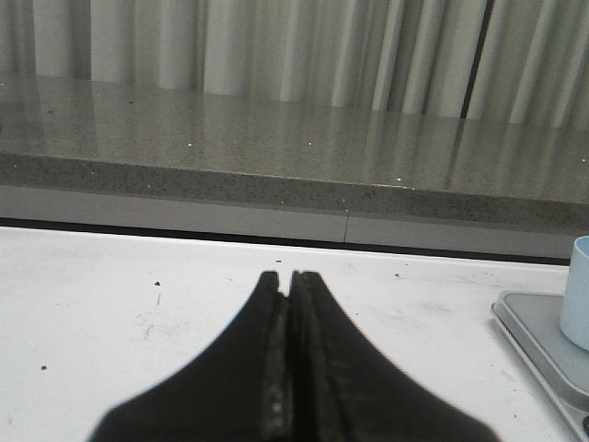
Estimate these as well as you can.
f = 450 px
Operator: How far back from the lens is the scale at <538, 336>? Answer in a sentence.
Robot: Its depth is about 15.8 in.
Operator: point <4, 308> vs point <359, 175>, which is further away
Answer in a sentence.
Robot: I'd go with point <359, 175>.
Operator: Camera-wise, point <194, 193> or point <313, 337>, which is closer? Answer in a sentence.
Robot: Point <313, 337> is closer to the camera.
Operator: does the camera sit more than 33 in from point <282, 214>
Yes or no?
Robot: no
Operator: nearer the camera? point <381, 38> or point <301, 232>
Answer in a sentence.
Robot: Point <301, 232> is nearer.
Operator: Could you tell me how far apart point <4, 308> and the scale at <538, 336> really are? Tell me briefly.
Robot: Looks like 19.0 in.
